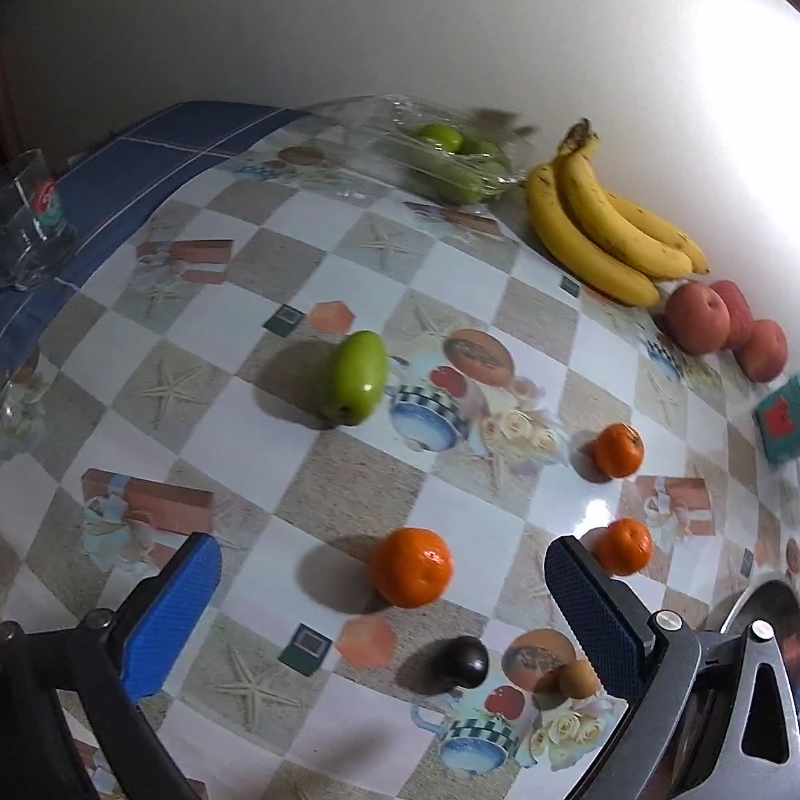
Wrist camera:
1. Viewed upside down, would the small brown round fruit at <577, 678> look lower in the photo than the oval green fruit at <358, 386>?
No.
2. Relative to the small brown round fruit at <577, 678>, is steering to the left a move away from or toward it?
Away from.
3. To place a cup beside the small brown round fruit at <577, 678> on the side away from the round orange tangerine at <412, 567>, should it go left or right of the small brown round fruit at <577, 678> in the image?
Right.
